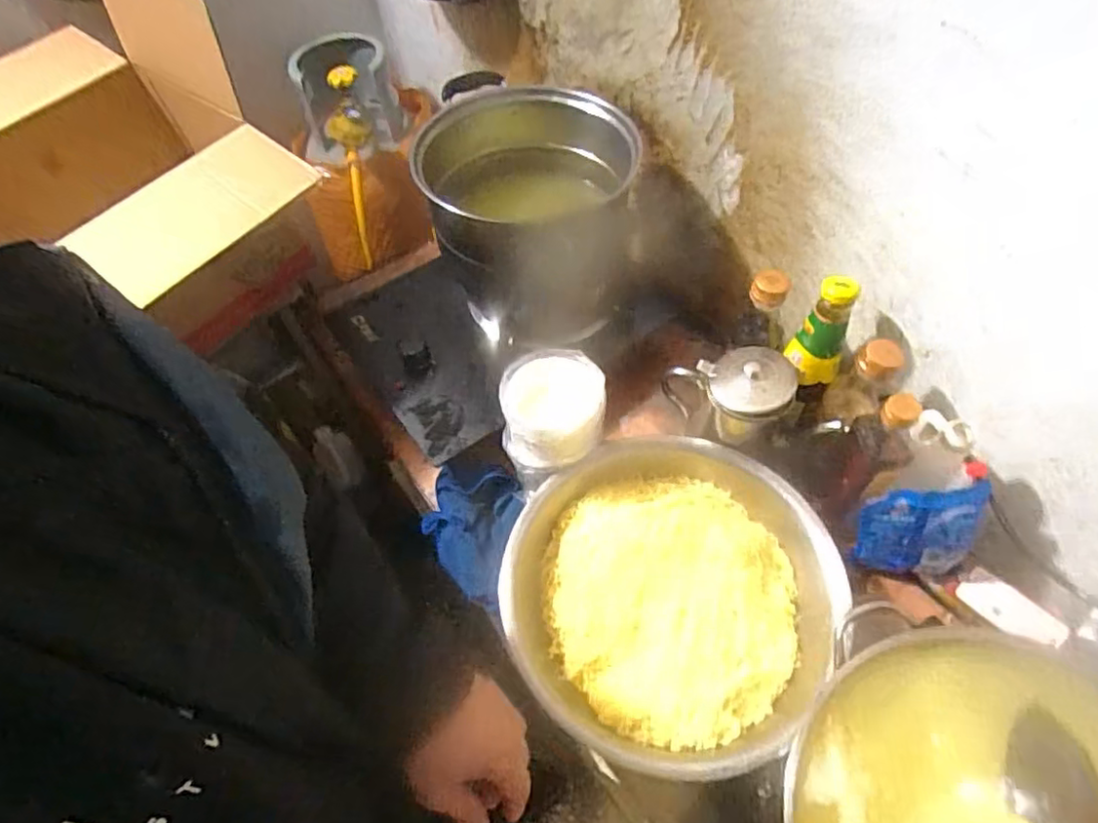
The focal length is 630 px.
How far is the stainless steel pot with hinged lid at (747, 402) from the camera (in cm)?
75.4
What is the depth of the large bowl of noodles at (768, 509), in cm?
69.9
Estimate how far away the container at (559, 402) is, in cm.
76.4
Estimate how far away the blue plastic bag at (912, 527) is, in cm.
70.1
